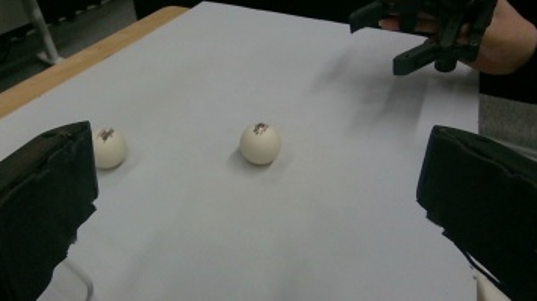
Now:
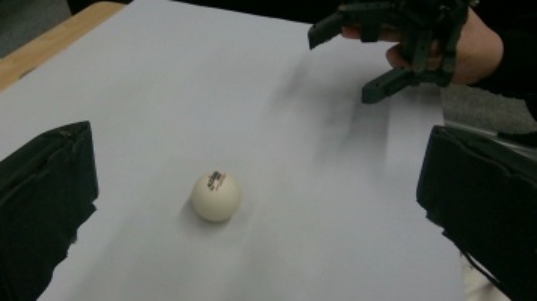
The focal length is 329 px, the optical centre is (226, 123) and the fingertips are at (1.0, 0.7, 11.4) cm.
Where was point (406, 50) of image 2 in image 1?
[438, 34]
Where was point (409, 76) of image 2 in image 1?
[437, 50]
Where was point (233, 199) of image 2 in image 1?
[274, 145]
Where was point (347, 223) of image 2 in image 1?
[373, 177]
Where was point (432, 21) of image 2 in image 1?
[462, 6]
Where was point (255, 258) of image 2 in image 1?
[289, 194]
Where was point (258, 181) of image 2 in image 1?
[297, 141]
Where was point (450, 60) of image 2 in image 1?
[476, 37]
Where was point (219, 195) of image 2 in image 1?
[263, 139]
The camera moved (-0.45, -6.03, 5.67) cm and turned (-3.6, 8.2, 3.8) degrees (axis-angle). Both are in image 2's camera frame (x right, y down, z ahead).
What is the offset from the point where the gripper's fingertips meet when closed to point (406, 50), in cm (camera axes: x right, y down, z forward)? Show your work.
In image 1: (438, 34)
Lens distortion: small
Corrected for the turn = (438, 34) rotated by (3.6, -8.2, -3.8) degrees = (373, 7)
Parallax in y = 7 - 50 = -43 px
Pixels from centre = 7 - 123 = -116 px
Depth = (focal length * move down - pixels from centre * move ahead) / parallax = (329 * (-6.03) - (-116) * 5.67) / (-43) = (-1983.87 - (-657.72)) / (-43) = -1326.15 / (-43) = 30.8 cm
Right of the camera ~ 17.1 cm
Down from the camera ~ -6.9 cm
Offset = (right, down, depth) - fingertips = (17.1, -6.9, 30.8) - (1.0, 0.7, 11.4) = (16.1, -7.6, 19.4) cm
Between the fingers? no
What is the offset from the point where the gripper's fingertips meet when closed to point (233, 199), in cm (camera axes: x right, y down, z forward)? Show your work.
In image 1: (274, 145)
Lens distortion: small
Corrected for the turn = (274, 145) rotated by (3.6, -8.2, -3.8) degrees = (227, 123)
Parallax in y = 123 - 199 = -76 px
Pixels from centre = 123 - 123 = 0 px
Depth = (focal length * move down - pixels from centre * move ahead) / parallax = (329 * (-6.03) - 0 * 5.67) / (-76) = (-1983.87 - 0) / (-76) = -1983.87 / (-76) = 26.1 cm
Right of the camera = (x - centre x) * depth / focal length = (233 - 226) * 26.1 / 329 = 0.6 cm
Down from the camera = (y - centre y) * depth / focal length = (199 - 123) * 26.1 / 329 = 6.0 cm
Offset = (right, down, depth) - fingertips = (0.6, 6.0, 26.1) - (1.0, 0.7, 11.4) = (-0.4, 5.3, 14.7) cm
Between the fingers? no
